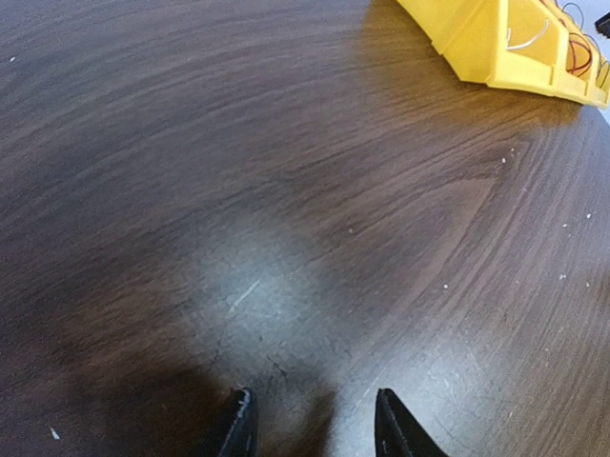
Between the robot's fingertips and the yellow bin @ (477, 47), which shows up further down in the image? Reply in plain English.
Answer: The robot's fingertips are further down in the image.
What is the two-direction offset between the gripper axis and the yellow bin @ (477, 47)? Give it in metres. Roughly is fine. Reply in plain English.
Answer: To line the gripper up with the yellow bin @ (477, 47) in its own frame, it should move 0.12 m to the right and 0.14 m up.
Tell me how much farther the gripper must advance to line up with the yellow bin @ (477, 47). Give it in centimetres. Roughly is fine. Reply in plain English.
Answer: The approach-axis offset between the TCP and the yellow bin @ (477, 47) is 16 cm.
